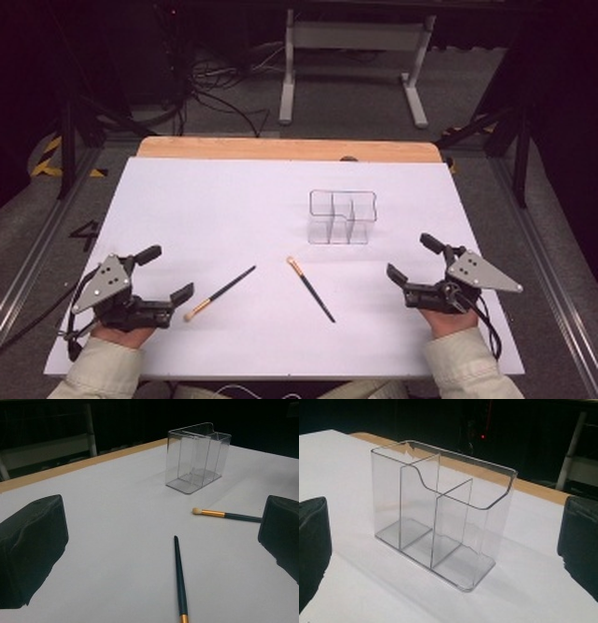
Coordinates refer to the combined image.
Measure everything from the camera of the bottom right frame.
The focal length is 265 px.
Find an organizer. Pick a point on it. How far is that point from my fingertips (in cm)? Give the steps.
Where the fingertips would meet: at (441, 507), depth ≈ 11.2 cm
Organizer: at (442, 512), depth ≈ 21.8 cm
Forward = object depth - fingertip depth = 21.8 - 11.2 = 10.6 cm
Right of the fingertips ≈ 1.0 cm
Down from the fingertips ≈ 1.1 cm
Distance = sqrt(forward^2 + right^2 + down^2) = sqrt(10.6^2 + 1.0^2 + 1.1^2) = 10.7 cm
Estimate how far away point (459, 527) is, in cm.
21.2
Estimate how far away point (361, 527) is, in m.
0.318
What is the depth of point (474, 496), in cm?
26.8
